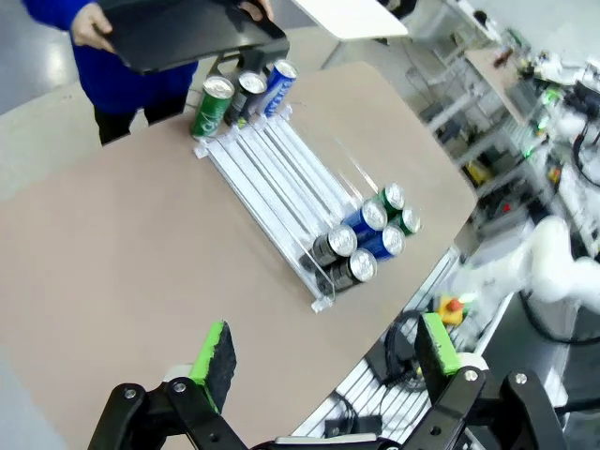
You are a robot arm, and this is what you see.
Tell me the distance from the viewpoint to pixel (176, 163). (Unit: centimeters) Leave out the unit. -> 58.6
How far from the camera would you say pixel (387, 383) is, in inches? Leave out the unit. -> 29.5
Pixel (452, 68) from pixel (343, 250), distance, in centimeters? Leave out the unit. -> 351.8
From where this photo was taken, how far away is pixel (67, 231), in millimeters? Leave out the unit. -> 457
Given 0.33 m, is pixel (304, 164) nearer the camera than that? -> No
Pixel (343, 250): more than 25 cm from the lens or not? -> Yes
